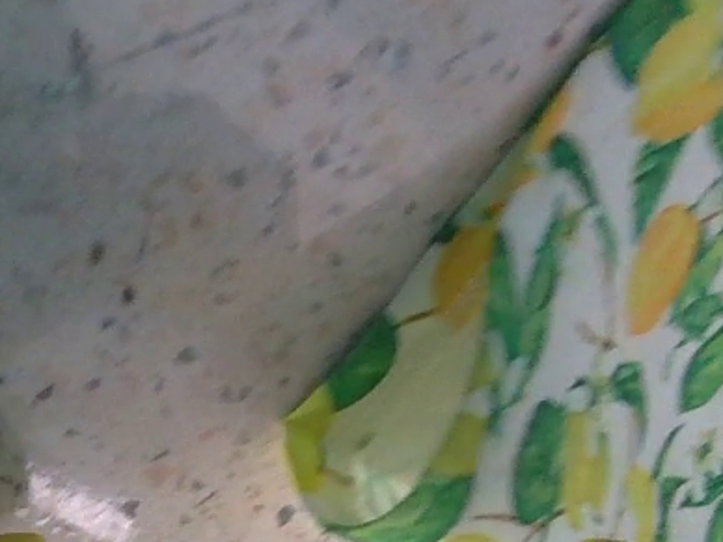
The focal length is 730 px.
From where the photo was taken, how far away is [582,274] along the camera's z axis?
0.121m

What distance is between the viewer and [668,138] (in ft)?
0.414

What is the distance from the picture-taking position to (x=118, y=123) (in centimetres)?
8.2

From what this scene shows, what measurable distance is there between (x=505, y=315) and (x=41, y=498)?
0.231ft

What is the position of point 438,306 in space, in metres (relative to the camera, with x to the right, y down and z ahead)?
(0.011, 0.005, 0.108)

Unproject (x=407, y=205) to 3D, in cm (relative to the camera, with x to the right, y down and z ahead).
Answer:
(0.6, -0.9, 10.7)

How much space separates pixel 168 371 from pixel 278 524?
39 mm

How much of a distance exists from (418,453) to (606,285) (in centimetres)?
4.8

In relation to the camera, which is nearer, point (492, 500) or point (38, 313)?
point (38, 313)

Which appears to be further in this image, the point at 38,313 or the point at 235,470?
the point at 235,470

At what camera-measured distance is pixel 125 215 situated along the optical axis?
0.086 meters

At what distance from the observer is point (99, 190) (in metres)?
0.083

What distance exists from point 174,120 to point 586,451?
89mm

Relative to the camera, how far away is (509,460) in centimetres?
10.7

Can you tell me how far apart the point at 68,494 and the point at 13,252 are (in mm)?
37

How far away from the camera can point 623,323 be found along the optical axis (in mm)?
133

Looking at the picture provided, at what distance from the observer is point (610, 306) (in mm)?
129

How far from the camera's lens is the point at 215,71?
8.5cm

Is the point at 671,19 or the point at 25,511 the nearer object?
the point at 25,511

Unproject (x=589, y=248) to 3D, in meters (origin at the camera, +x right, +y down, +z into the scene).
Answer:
(0.037, -0.003, 0.121)
